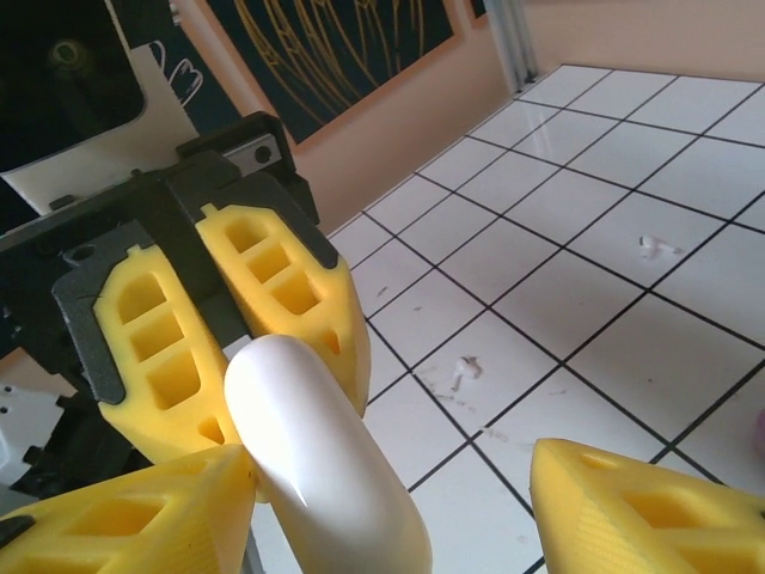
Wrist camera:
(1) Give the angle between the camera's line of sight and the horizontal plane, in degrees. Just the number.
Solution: 38
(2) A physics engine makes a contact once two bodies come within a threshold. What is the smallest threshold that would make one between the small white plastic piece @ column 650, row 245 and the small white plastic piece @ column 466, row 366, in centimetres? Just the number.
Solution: 18
